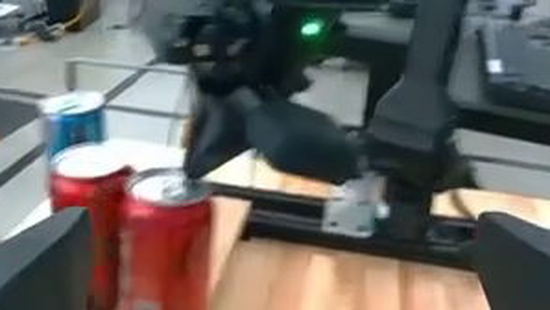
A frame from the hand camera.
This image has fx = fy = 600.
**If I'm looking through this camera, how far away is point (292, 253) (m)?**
0.631 meters.

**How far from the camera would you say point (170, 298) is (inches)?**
Maybe 16.7 inches.

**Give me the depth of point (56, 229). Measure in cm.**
The depth is 9.2 centimeters.

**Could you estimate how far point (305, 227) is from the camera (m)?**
That's 0.648 meters.

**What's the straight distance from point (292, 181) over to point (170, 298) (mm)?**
Roughly 363 millimeters.

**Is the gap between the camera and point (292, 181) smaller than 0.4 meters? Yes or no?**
No.

